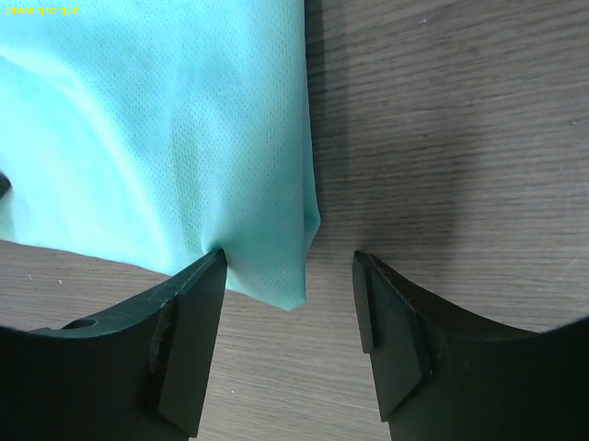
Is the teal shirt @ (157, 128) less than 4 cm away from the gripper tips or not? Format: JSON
{"result": false}

